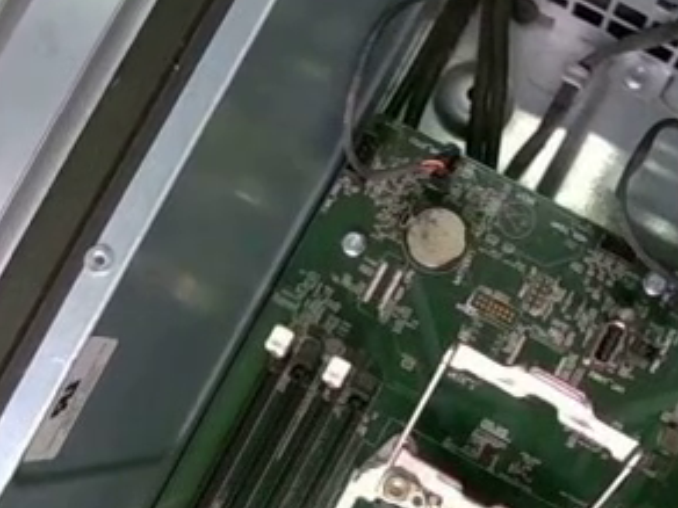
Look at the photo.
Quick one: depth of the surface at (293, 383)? 30.0 cm.
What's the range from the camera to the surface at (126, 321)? 20.5 cm.
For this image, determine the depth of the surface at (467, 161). 31.1 cm.
